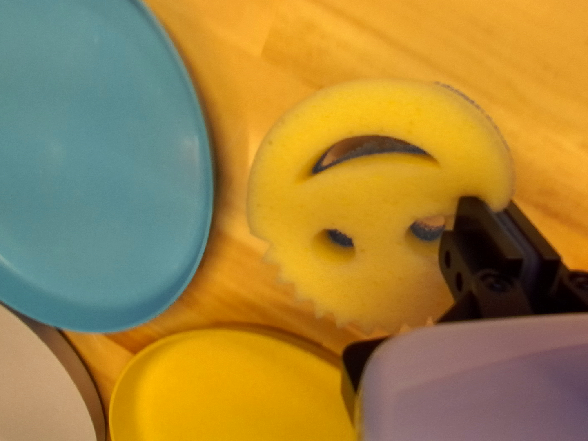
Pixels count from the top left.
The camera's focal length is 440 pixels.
Estimate the real-world distance between the surface at (x=509, y=340) and the surface at (x=543, y=186). about 17.2 cm
Which is at a greater distance from the camera, the surface at (x=189, y=144) or the surface at (x=543, y=186)? the surface at (x=189, y=144)
Seen from the camera, which is farther off, the surface at (x=509, y=340) or the surface at (x=433, y=32)? the surface at (x=433, y=32)
How far is the surface at (x=441, y=179) located from the surface at (x=433, y=32)? about 9.8 cm
Need depth of the surface at (x=441, y=179) from the camera. about 14.6 cm
